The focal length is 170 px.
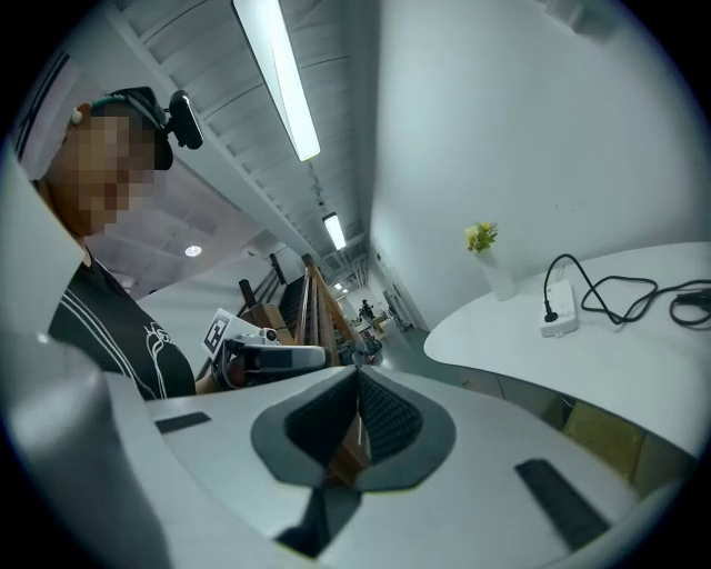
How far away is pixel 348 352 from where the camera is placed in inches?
79.04

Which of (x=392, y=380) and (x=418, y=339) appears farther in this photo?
(x=418, y=339)

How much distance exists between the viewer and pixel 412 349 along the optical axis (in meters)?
2.722

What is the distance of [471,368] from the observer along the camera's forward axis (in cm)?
38.4

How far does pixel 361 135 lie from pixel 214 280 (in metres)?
2.953

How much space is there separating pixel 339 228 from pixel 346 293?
2.246 m

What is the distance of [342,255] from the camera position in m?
3.947

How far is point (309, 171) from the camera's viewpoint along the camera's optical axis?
1.642 metres

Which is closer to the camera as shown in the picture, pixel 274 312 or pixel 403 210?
pixel 274 312

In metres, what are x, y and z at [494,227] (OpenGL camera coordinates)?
(0.551, 0.228, -0.545)

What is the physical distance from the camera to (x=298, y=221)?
2337 millimetres

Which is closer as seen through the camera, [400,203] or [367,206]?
[400,203]

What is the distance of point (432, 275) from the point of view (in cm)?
165.4

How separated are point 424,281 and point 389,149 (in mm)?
1429

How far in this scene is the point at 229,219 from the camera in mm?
2208

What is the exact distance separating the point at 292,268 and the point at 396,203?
11.983 ft

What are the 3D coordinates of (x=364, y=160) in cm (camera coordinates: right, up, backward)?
(8.0, 136.8, -161.5)
